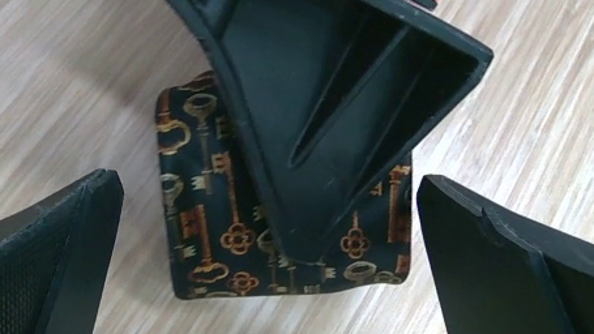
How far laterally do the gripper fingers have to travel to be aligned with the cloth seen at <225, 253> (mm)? left by 13 mm
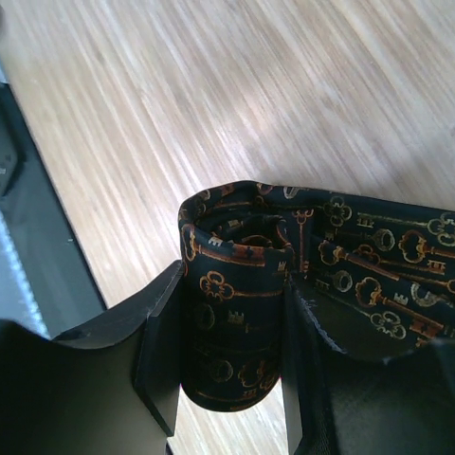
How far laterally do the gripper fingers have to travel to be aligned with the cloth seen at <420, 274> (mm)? right by 64 mm
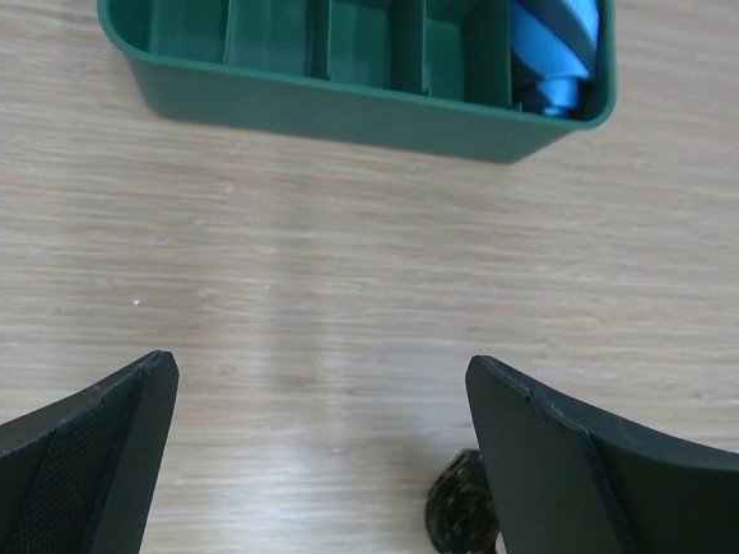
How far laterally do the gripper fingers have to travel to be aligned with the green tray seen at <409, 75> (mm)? right by 58 mm
